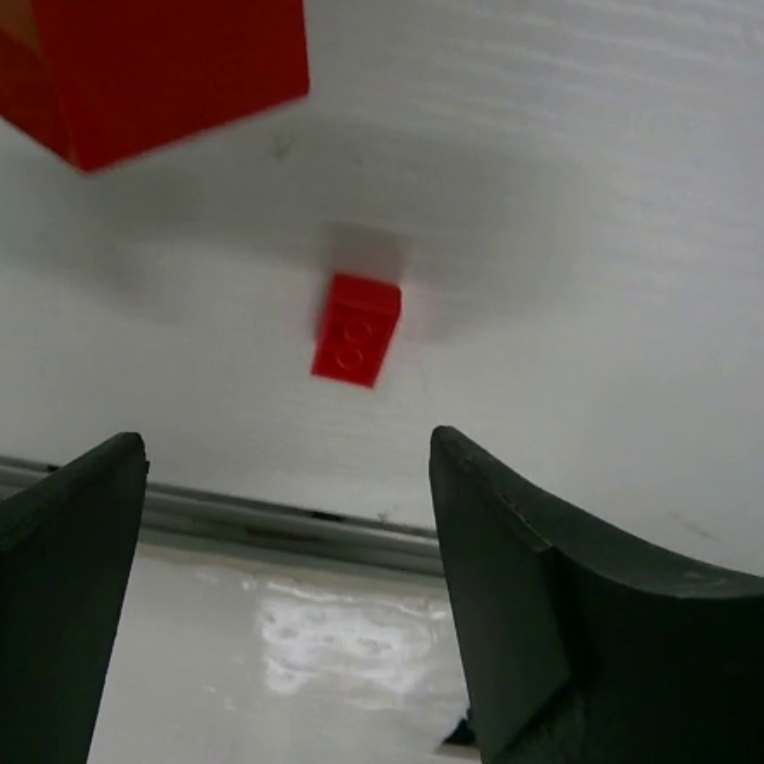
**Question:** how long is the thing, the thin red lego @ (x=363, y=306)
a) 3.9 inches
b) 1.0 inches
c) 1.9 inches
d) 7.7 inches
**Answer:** b

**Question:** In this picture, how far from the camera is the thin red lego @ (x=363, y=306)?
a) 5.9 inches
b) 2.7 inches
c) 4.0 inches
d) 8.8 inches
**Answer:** a

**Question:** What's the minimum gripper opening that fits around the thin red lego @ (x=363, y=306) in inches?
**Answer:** 0.6 inches

